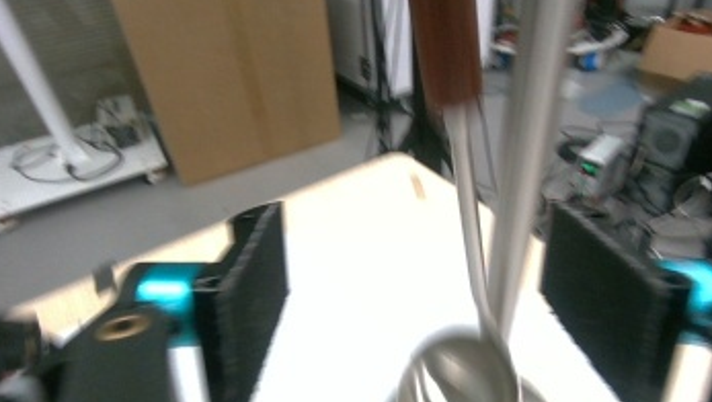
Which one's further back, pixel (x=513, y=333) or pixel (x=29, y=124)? Pixel (x=29, y=124).
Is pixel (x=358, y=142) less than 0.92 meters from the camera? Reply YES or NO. NO.
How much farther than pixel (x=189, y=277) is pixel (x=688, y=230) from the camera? 1.35 meters.
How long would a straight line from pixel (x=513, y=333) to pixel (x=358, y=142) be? 1.75 meters.
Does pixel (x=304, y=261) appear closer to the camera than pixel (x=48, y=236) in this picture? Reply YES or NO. YES.
